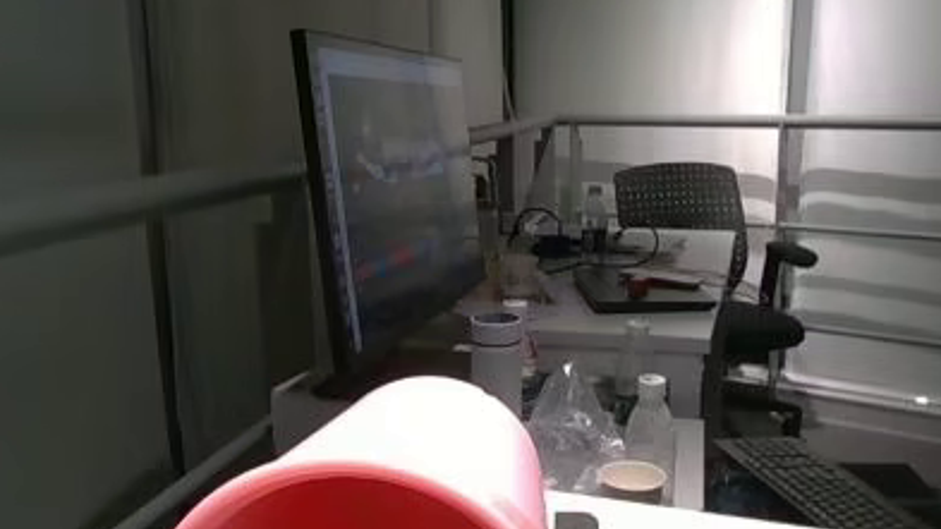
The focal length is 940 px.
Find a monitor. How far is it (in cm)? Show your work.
Pixel: (386, 116)
Edge pixels: (375, 45), (410, 332)
Apparent size = √((410 − 375)² + (332 − 45)²) = 289 px
Actual size ≈ 37.1 cm
Distance from the camera = focal length × actual size / apparent size = 940 × 37.1 / 289 = 120.7 cm
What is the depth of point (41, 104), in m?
1.063
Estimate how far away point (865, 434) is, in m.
3.101
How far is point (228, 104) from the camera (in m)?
1.463
